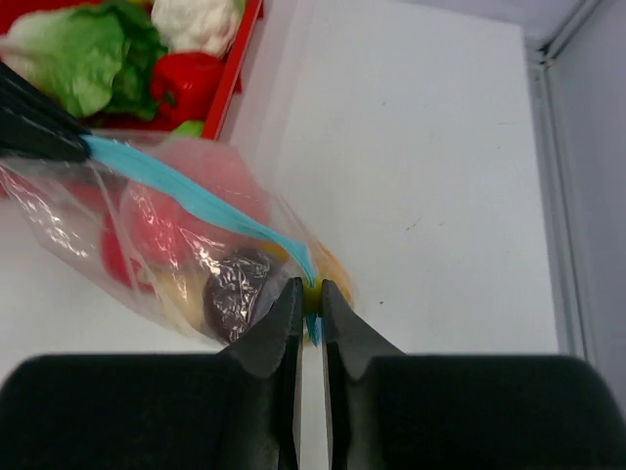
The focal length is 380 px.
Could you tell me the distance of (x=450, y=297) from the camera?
1.433 ft

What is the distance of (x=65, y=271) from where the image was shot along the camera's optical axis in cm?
40.0

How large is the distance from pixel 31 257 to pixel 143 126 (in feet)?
0.628

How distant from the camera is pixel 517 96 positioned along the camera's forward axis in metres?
0.570

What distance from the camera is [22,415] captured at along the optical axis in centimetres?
3.1

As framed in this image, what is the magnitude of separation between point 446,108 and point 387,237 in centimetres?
22.8

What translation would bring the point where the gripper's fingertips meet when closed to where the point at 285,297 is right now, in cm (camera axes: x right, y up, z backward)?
(-0.8, 0.1, 2.6)

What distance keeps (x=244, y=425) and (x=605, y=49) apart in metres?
0.696

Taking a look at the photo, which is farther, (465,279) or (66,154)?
(465,279)

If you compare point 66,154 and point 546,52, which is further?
point 546,52

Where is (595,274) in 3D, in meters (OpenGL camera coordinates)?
(0.348, -0.044, -0.473)

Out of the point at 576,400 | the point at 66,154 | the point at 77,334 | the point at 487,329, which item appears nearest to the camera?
the point at 576,400

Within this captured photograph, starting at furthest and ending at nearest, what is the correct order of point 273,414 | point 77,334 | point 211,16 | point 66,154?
point 211,16 > point 77,334 > point 66,154 > point 273,414

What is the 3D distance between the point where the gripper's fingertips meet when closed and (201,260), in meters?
0.061

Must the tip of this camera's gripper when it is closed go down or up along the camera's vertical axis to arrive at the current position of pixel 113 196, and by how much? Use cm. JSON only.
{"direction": "up", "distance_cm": 4.0}

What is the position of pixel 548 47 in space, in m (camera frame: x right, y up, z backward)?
(0.392, 0.324, -0.641)

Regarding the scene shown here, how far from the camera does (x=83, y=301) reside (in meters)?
0.391

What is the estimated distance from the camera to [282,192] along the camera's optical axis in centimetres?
46.4

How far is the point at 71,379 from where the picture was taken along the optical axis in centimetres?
3.3

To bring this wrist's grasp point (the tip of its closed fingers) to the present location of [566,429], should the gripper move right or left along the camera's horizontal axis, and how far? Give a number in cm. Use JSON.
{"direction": "right", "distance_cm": 2.2}

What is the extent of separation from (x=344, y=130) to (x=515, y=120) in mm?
256

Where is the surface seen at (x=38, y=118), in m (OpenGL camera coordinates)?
(-0.114, 0.049, -0.155)

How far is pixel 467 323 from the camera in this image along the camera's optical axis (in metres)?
0.427

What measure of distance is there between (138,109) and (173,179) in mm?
336

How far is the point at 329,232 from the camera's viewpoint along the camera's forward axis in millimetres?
451

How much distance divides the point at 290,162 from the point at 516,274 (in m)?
0.307
